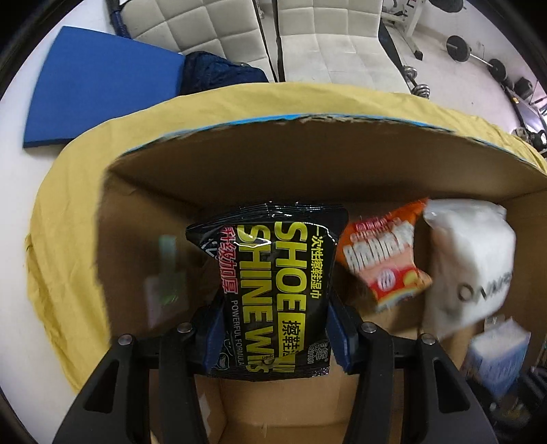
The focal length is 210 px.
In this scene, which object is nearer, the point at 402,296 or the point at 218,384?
the point at 402,296

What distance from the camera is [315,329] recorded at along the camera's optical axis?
97mm

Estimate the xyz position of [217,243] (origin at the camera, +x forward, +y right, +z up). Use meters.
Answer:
(0.094, -0.026, -0.005)

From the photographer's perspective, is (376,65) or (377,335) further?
(376,65)

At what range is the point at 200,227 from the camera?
3.88 inches

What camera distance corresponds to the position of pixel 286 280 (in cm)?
9.4

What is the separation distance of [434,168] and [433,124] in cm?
12.6

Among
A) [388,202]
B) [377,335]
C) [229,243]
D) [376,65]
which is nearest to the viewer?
[377,335]

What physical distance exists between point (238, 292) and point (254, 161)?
0.195ft

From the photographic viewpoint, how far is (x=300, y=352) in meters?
0.099

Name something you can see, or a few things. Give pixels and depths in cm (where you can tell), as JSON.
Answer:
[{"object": "blue mat", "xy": [99, 99]}, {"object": "open cardboard box", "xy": [308, 154], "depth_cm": 7.9}]

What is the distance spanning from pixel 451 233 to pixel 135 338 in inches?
7.29

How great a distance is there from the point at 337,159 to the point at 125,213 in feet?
0.335

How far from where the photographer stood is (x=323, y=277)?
94 mm

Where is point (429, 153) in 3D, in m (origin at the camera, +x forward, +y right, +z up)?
(0.069, 0.067, 0.034)

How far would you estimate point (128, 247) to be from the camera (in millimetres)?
87

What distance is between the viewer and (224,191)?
12.4cm

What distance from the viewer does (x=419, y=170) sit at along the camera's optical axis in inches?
3.42
